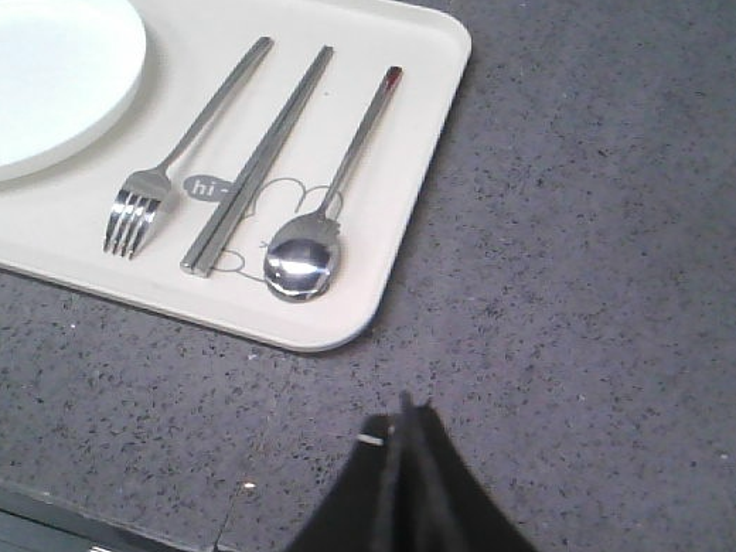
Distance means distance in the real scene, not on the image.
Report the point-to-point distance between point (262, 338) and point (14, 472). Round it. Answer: I'd say 12 centimeters.
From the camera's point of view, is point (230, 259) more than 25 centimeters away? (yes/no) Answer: Yes.
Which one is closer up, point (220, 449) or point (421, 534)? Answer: The closer one is point (421, 534).
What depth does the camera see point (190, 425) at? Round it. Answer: Roughly 32 centimeters from the viewpoint.
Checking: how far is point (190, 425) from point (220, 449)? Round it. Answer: I'd say 2 centimeters.
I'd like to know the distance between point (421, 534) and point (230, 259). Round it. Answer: That's roughly 30 centimeters.
